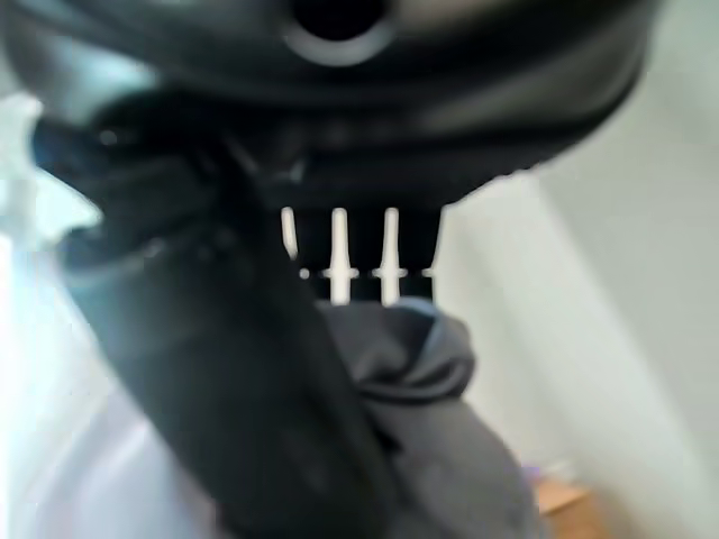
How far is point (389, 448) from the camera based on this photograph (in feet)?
0.32

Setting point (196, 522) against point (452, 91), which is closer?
point (452, 91)

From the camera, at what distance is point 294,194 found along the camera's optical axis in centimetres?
7.4

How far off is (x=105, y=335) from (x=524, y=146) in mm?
84

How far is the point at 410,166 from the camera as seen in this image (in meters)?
0.06

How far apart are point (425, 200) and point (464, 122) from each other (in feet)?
0.07

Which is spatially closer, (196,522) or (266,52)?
(266,52)

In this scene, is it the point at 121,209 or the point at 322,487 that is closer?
the point at 121,209

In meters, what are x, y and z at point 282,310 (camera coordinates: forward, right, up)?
(0.072, -0.016, -0.006)

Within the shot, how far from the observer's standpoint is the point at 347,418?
0.272 ft

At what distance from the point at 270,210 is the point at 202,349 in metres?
0.03

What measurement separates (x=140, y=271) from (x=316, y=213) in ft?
0.17

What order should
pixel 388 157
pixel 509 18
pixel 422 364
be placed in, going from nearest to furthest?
1. pixel 509 18
2. pixel 388 157
3. pixel 422 364

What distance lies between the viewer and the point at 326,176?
64 millimetres

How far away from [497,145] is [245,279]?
0.174ft

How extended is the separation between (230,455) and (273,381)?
2.0 centimetres

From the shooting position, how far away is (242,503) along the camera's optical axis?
78mm

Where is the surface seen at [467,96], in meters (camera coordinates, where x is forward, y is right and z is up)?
(0.051, 0.016, 0.028)

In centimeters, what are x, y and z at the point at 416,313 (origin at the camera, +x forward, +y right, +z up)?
(11.0, 1.9, -1.1)

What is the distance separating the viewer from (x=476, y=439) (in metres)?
0.11

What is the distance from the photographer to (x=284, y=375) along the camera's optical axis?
7.3 centimetres

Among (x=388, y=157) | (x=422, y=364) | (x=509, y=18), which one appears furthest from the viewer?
(x=422, y=364)

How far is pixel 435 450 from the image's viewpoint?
97mm
